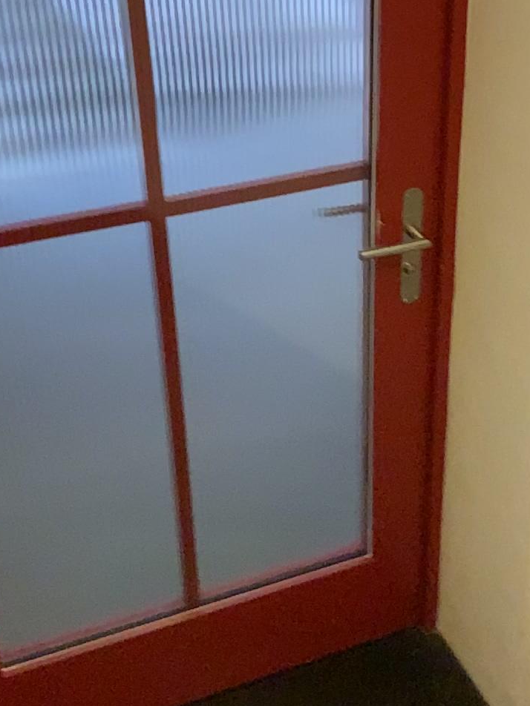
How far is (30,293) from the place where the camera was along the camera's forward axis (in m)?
3.83

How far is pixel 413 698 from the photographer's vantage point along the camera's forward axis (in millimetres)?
2459

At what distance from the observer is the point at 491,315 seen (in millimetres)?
1968

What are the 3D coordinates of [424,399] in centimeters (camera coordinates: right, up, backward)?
(31, -9, -226)

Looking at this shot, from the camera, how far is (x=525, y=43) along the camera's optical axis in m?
1.69

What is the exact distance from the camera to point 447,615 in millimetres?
2424

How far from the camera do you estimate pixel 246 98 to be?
323cm

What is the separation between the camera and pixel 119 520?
2.96 metres

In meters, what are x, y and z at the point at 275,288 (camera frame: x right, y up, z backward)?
(0.03, 0.19, -3.43)

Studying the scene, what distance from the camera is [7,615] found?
2660mm

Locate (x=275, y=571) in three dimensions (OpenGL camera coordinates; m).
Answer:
(0.02, -0.45, -2.48)

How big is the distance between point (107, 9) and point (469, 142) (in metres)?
1.98

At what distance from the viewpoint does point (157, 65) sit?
330 centimetres
